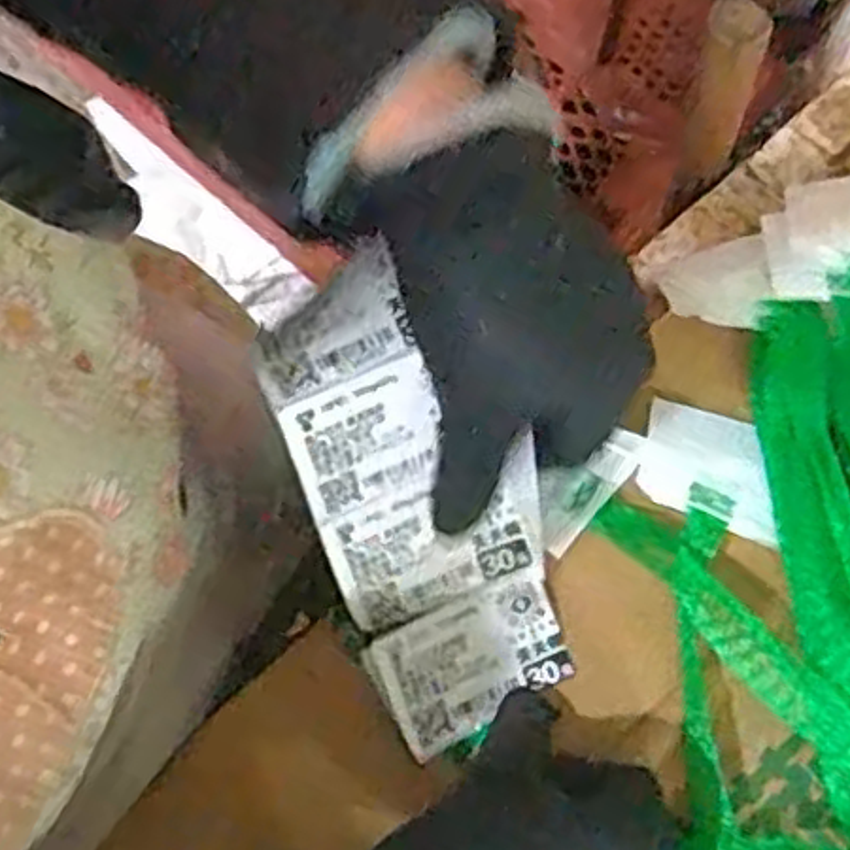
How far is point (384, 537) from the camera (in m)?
0.32
